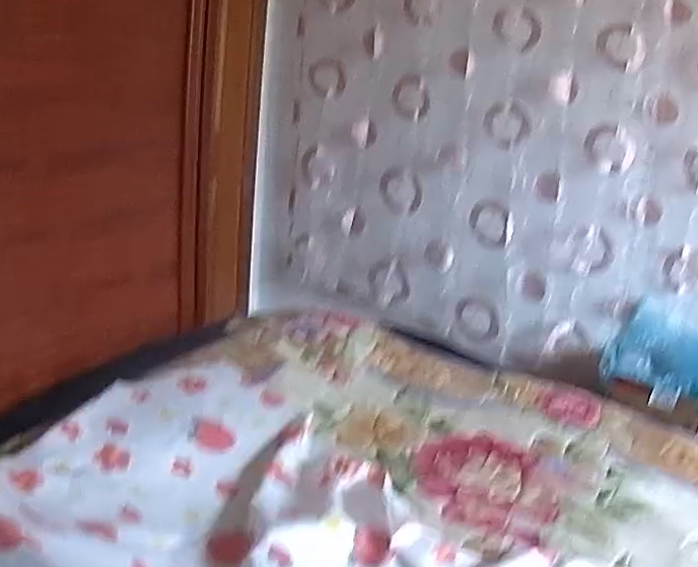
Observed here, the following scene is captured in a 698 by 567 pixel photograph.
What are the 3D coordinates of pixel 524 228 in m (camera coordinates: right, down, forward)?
(0.546, -0.191, 1.926)

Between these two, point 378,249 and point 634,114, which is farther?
point 378,249

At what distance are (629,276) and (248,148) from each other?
136.8cm

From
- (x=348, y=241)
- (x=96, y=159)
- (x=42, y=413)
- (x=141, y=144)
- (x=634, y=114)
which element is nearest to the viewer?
(x=42, y=413)

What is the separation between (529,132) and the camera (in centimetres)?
185.7

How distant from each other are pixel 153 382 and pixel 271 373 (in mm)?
235

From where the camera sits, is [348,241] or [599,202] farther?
[348,241]

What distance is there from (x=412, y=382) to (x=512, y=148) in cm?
96.9

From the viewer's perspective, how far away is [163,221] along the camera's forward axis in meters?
1.24

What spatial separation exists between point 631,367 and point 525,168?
2.223ft

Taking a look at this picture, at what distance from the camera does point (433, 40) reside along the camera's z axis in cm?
192.7

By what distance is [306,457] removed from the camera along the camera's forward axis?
3.098 feet

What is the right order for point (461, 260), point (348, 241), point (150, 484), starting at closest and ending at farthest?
point (150, 484)
point (461, 260)
point (348, 241)

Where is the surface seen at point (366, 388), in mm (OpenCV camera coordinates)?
(35, 207, 1222)

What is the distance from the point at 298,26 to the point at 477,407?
156.4 cm

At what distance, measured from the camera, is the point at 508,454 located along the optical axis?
105.3 centimetres

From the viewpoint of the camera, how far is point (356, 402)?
1.17 metres

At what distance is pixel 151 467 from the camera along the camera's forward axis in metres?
0.82

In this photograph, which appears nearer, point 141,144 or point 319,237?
point 141,144

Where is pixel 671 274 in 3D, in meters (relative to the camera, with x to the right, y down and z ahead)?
(0.979, -0.083, 1.748)

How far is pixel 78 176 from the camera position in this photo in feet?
3.35

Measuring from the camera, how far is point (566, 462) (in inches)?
41.02

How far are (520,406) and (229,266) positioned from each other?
1353mm
